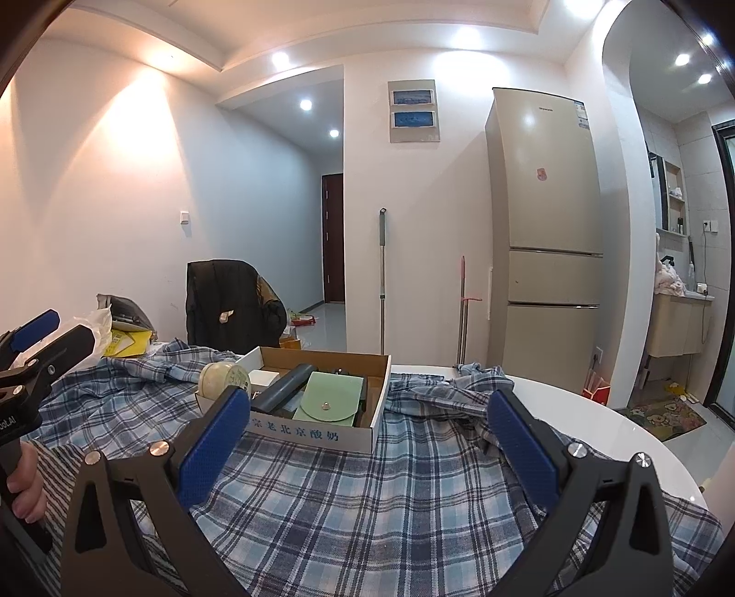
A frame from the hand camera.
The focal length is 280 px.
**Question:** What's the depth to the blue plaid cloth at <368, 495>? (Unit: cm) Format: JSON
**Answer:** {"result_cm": 22.0}

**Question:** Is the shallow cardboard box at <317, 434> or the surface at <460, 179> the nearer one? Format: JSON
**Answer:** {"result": "shallow cardboard box at <317, 434>"}

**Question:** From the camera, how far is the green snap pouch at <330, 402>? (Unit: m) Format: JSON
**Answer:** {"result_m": 0.325}

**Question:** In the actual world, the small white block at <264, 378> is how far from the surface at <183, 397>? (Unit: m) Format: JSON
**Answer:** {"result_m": 0.147}

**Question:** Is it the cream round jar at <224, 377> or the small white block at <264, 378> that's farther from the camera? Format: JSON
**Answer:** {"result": "small white block"}

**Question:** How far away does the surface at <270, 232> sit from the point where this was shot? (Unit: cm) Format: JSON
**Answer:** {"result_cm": 314.2}

